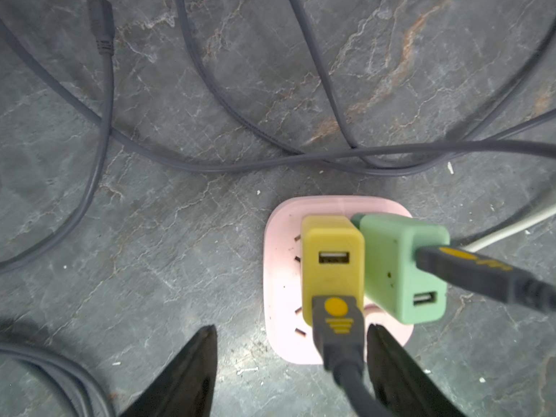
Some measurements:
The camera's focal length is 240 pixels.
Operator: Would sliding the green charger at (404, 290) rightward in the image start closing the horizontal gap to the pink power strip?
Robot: No
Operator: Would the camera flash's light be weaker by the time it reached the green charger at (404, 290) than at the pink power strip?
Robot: No
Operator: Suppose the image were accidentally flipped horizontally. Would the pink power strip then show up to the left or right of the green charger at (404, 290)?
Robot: Right
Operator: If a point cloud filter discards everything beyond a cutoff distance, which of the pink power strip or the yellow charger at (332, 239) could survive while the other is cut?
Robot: The yellow charger
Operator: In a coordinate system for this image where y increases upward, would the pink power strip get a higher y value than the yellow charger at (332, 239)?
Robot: No
